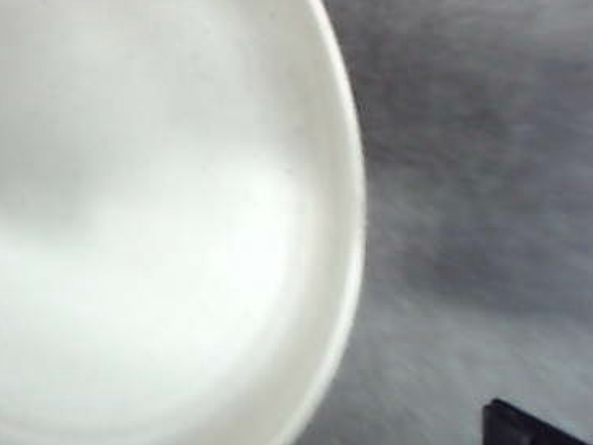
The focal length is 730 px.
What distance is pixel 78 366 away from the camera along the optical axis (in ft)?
0.695

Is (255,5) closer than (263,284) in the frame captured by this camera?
Yes

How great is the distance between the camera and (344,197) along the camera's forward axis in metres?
0.166

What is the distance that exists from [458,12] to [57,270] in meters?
0.125

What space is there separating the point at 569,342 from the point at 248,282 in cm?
7.7

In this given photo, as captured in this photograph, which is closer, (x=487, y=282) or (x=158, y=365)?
(x=487, y=282)

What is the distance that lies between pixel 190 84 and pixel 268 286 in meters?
0.053

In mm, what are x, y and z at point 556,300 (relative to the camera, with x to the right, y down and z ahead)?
(59, 18, 171)

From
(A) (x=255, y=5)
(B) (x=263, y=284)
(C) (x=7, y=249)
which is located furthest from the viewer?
(C) (x=7, y=249)

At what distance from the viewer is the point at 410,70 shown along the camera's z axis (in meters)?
0.166

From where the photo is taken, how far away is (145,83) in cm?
17.8

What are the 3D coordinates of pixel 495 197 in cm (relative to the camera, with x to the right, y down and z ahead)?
(4.4, -0.5, 16.9)

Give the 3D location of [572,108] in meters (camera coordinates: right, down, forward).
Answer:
(0.057, -0.023, 0.159)

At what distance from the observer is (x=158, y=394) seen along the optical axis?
0.206 meters

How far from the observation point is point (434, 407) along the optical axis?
188 mm

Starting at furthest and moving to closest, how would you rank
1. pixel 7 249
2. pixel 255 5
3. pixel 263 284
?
1. pixel 7 249
2. pixel 263 284
3. pixel 255 5

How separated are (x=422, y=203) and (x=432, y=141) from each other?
0.015 meters

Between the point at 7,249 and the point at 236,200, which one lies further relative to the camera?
the point at 7,249

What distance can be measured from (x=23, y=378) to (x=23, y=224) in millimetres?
51

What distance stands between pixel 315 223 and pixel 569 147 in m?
0.056

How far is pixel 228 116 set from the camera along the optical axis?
0.570 feet

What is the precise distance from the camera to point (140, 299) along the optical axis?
19.8 cm

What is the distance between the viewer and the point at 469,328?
179 millimetres
